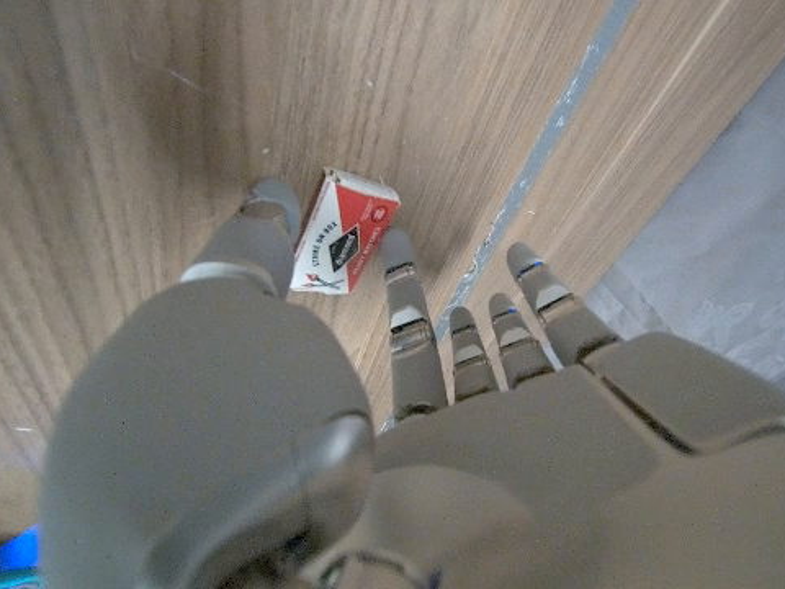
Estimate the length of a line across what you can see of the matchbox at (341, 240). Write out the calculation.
Real span ~ 5.5 cm
Opposite edges: (323, 293), (364, 179)
Span in pixels = sqrt((364 - 323)**2 + (293 - 179)**2) = 121 px
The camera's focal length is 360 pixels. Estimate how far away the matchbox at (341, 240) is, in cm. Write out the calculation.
Depth = focal length * real span / span in pixels = 360 * 5.5 / 121 = 16.4 cm
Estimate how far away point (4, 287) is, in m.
0.115
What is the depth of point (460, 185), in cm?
20.1
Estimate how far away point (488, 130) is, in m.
0.185
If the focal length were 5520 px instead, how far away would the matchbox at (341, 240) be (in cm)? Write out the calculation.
Depth = focal length * real span / span in pixels = 5520 * 5.5 / 121 = 250.9 cm
